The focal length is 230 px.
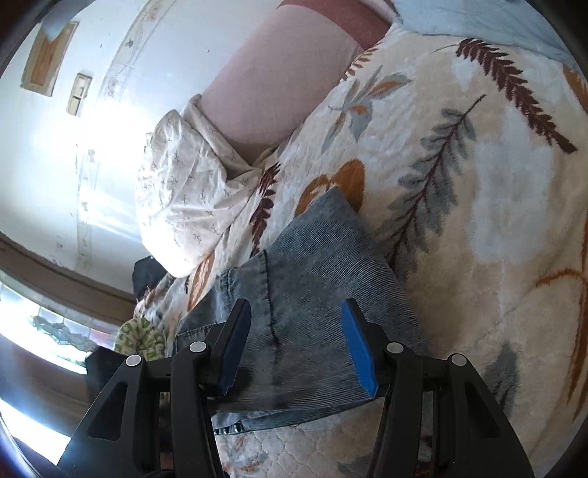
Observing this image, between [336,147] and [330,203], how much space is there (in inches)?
4.31

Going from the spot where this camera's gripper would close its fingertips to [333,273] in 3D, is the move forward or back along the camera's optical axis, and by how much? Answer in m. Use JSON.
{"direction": "forward", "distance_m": 0.044}

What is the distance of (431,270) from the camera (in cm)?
13.7

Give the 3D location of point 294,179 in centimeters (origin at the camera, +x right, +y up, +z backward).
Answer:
(0.4, 9.5, -31.8)

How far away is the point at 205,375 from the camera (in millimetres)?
68

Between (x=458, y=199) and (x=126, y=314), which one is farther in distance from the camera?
(x=126, y=314)

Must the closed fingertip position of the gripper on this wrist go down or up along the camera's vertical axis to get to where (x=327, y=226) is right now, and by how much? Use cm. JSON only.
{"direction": "up", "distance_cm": 5.3}

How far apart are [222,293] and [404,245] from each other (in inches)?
9.78

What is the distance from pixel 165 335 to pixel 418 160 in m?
0.757

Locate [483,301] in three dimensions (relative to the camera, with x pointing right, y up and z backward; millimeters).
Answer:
(116, -34, -97)

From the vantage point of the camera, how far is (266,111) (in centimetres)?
39.0

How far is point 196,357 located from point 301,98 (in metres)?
0.447

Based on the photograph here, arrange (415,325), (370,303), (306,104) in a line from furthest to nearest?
1. (306,104)
2. (370,303)
3. (415,325)

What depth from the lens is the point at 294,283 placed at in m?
0.210

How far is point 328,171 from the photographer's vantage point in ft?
0.871

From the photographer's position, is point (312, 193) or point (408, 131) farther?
point (312, 193)

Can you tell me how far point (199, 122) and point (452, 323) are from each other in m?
0.532

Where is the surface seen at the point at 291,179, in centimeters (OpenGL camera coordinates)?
(-0.1, 9.6, -32.4)

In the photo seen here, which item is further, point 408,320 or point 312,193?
point 312,193

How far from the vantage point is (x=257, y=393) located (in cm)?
15.9

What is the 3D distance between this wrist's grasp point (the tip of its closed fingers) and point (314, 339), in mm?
64

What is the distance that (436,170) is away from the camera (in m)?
0.151

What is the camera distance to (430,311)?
0.418 ft

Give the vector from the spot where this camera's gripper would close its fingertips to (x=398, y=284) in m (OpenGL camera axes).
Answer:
(0.067, 0.011, -0.004)

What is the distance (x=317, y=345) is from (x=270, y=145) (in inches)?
15.79

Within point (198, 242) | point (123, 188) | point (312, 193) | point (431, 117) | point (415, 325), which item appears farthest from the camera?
point (123, 188)

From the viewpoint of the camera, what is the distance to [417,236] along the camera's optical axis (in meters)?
0.155
